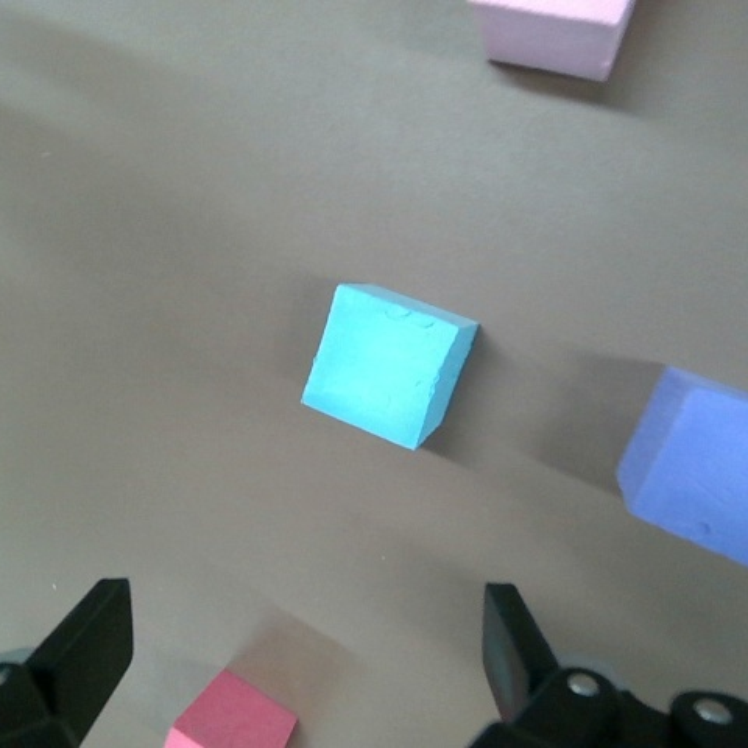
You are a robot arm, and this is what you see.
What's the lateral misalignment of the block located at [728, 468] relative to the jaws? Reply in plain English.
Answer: The lateral shift required before the jaws line up with the block located at [728, 468] is 157 millimeters to the right.
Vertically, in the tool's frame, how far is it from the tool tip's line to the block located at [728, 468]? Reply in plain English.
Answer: In the gripper's frame, the block located at [728, 468] sits relative to its pointing line, up or down, at 16 millimeters up.
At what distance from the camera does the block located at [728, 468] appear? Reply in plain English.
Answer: The block located at [728, 468] lies at roughly 232 millimeters from the camera.
